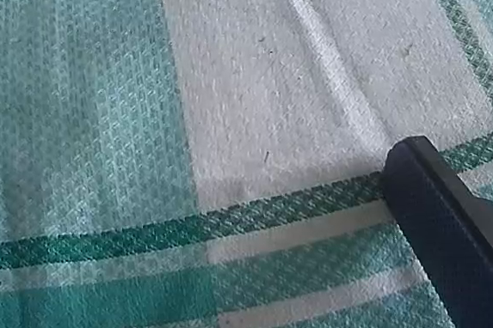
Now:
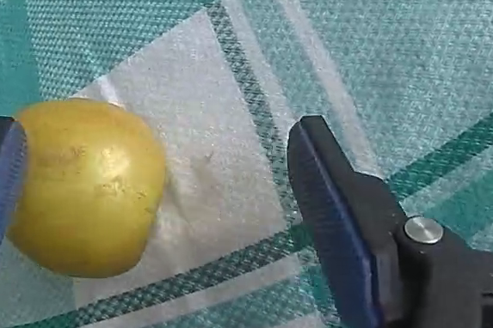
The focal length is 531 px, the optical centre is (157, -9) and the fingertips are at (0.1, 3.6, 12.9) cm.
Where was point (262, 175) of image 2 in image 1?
[468, 77]
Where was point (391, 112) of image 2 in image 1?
out of view
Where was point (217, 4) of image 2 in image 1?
out of view
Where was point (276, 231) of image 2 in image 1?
[490, 131]
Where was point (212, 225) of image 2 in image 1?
[415, 118]
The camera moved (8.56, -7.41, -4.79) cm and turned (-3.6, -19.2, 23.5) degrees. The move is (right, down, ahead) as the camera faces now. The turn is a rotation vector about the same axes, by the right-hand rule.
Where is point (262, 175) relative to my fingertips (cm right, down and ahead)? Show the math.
Match in image 1: (468, 77)
Lens distortion: too large to triangulate
Depth by eye ≈ 13.2 cm
Right of the camera ≈ 2.8 cm
Down from the camera ≈ 4.8 cm
From the fingertips = (right, down, depth) - fingertips = (2.8, 4.8, 13.2) - (0.1, 3.6, 12.9) = (2.7, 1.2, 0.3) cm
If I closed now, would that point be between the fingertips? maybe
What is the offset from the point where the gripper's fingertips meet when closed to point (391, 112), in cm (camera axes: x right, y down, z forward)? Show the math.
Match in image 1: out of view, so can't triangulate
Depth by eye ≈ 11.8 cm
Right of the camera ≈ 5.7 cm
Down from the camera ≈ 2.9 cm
From the fingertips = (right, down, depth) - fingertips = (5.7, 2.9, 11.8) - (0.1, 3.6, 12.9) = (5.6, -0.7, -1.1) cm
If I closed now, would that point be between the fingertips? no
